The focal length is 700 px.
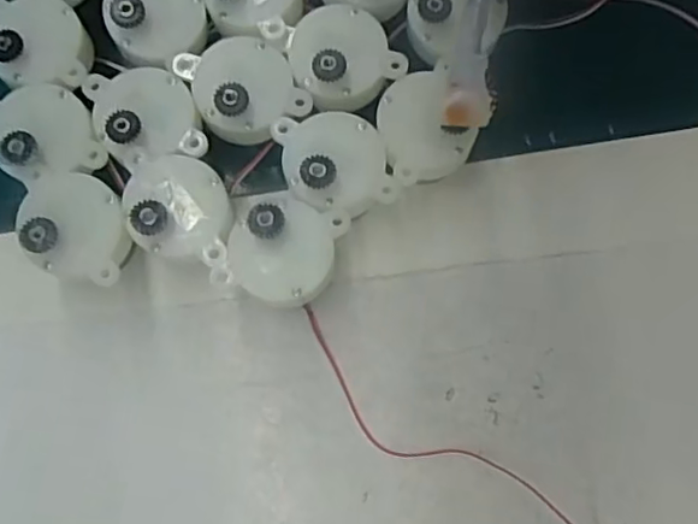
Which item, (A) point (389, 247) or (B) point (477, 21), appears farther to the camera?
(A) point (389, 247)

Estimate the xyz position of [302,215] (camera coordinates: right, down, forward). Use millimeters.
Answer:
(-14, -14, 219)

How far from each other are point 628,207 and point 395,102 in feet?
0.288

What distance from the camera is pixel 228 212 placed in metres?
0.221

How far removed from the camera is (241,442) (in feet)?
0.736

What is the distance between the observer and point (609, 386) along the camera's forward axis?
223 mm

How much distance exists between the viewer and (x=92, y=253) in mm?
218

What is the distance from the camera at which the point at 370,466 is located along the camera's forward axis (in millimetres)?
220

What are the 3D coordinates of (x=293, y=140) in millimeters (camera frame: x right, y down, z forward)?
(-17, -38, 226)

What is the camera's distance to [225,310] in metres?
0.236

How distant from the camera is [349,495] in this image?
21.9cm

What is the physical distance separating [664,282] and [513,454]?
7.8cm

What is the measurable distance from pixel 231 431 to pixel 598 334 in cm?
12.4

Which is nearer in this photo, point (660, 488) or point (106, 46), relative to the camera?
point (660, 488)

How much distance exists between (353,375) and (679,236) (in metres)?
0.120

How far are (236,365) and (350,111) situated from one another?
0.296 ft

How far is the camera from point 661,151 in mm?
247

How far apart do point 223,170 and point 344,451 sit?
3.82 inches

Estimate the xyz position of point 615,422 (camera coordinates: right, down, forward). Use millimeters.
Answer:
(85, 51, 219)

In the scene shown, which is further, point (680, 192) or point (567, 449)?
point (680, 192)

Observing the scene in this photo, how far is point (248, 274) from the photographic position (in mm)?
216
